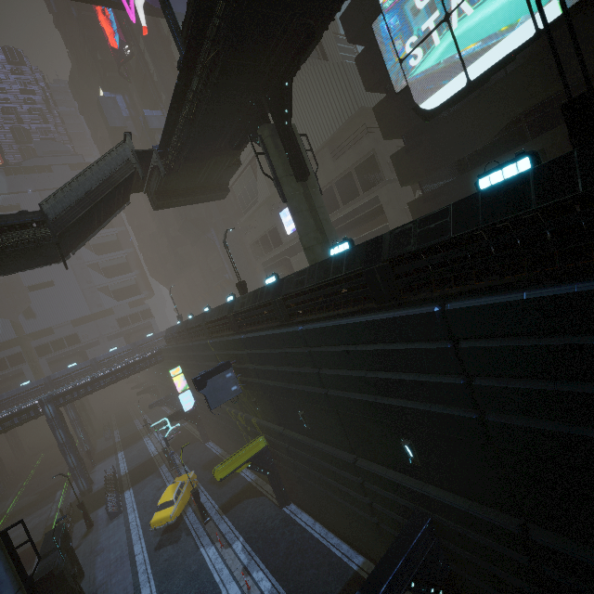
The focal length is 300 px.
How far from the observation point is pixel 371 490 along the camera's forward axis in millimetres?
11891

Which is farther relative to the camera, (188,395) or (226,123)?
(188,395)

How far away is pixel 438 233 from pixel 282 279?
814 centimetres

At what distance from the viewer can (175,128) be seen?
53.1 ft

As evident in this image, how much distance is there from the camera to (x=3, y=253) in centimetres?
1445

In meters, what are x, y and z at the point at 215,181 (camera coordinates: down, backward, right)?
(-8.97, -23.06, -6.31)

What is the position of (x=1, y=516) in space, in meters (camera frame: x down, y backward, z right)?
(27.88, -37.72, -37.54)

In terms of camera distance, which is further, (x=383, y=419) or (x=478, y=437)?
(x=383, y=419)

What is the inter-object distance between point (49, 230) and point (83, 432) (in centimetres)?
4442

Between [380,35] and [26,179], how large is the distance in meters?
84.0

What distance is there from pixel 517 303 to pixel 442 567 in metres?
9.38

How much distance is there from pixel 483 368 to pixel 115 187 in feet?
64.8

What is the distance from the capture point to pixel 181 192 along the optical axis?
72.8ft

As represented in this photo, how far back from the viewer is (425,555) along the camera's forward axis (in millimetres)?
9273

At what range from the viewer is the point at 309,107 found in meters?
26.8

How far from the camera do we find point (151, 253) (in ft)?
259

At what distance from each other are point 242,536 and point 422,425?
1674 centimetres

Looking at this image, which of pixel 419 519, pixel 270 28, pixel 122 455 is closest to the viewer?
pixel 419 519

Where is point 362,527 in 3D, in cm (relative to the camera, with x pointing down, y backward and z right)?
(1085, -1397, 308)

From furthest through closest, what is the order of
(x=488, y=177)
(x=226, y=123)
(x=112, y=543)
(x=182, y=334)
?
(x=182, y=334) > (x=112, y=543) > (x=226, y=123) > (x=488, y=177)

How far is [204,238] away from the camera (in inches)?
2005

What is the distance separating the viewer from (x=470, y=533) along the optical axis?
874 cm

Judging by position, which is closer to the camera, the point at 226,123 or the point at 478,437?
the point at 478,437
